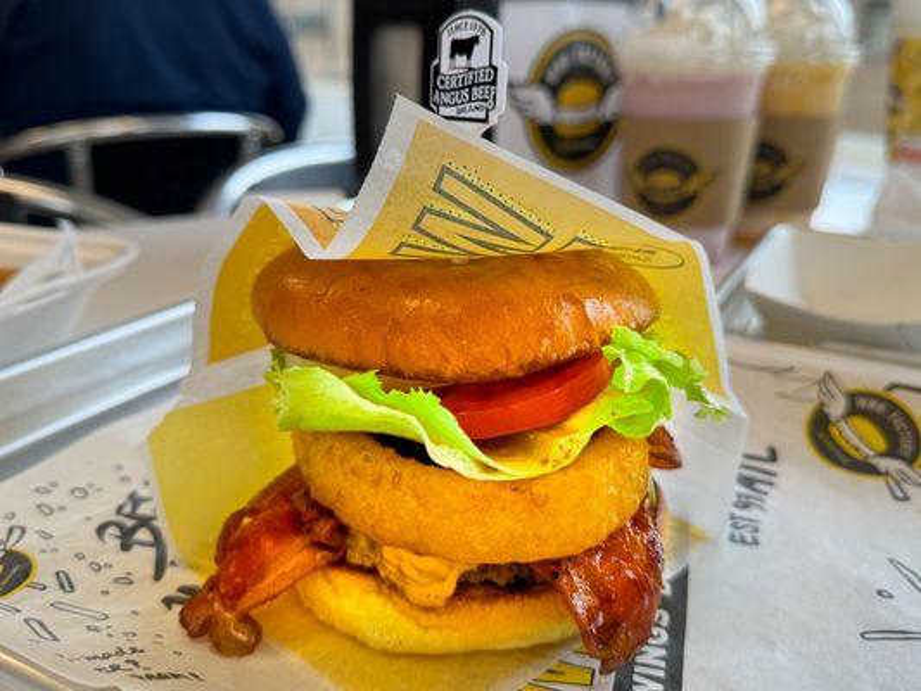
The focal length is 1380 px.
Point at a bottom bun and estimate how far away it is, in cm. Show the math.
Pixel: (436, 626)
Edges: (301, 598), (578, 633)
Size in pixels = sqrt((578 - 301)^2 + (633 - 598)^2) = 279 px
Actual size ≈ 7.7 cm
Distance = focal length * actual size / size in pixels = 1380 * 7.7 / 279 = 38.1 cm
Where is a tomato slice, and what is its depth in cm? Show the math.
Pixel: (526, 398)
Edges: (455, 417), (609, 377)
Size in pixels = sqrt((609 - 455)^2 + (417 - 377)^2) = 159 px
Actual size ≈ 4.3 cm
Distance = focal length * actual size / size in pixels = 1380 * 4.3 / 159 = 37.3 cm
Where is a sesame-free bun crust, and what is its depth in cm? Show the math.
Pixel: (450, 311)
Edges: (256, 315), (657, 308)
Size in pixels = sqrt((657 - 256)^2 + (315 - 308)^2) = 401 px
Actual size ≈ 10.8 cm
Distance = focal length * actual size / size in pixels = 1380 * 10.8 / 401 = 37.2 cm
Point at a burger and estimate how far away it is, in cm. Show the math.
Pixel: (460, 456)
Edges: (180, 617), (693, 363)
Size in pixels = sqrt((693 - 180)^2 + (617 - 363)^2) = 572 px
Actual size ≈ 15.6 cm
Distance = focal length * actual size / size in pixels = 1380 * 15.6 / 572 = 37.6 cm
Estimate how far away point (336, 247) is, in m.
0.355
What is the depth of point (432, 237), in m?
0.361
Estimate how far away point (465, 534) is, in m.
0.369
